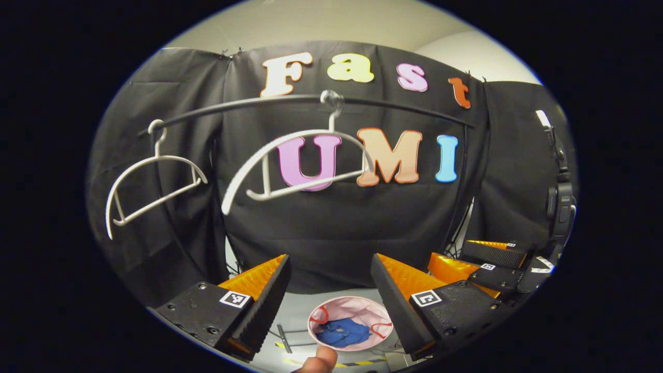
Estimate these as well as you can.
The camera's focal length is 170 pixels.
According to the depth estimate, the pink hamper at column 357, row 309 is 496 millimeters from the camera.
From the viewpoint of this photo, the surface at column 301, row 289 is 939 millimeters away.
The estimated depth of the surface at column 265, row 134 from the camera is 662 millimeters.
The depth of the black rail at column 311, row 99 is 234 millimeters.
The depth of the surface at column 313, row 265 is 821 millimeters.
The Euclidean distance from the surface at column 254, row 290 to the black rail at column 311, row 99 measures 288 millimeters.
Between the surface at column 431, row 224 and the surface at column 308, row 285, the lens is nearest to the surface at column 431, row 224.
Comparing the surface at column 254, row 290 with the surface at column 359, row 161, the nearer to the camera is the surface at column 254, row 290.
